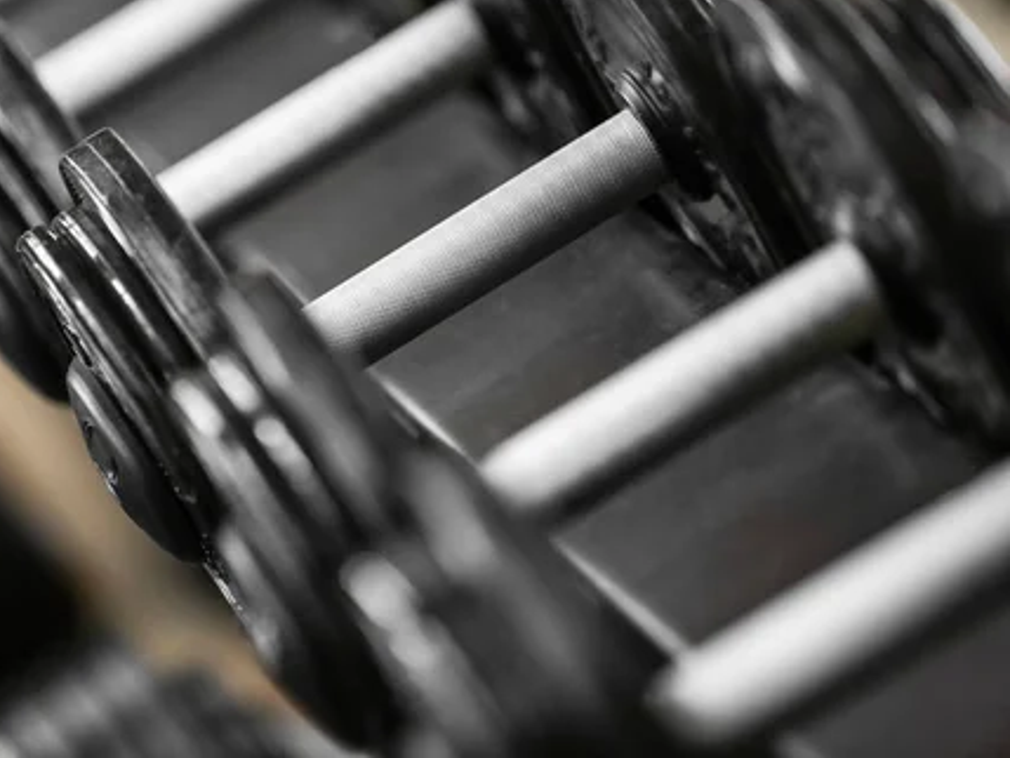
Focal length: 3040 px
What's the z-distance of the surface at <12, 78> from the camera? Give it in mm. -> roughly 1067 mm
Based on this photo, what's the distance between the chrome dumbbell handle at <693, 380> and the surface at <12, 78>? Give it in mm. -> roughly 273 mm
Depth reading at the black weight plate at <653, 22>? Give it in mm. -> roughly 951 mm
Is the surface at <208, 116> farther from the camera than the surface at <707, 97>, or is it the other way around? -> the surface at <208, 116>
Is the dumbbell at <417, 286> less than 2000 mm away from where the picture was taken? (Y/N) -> Y
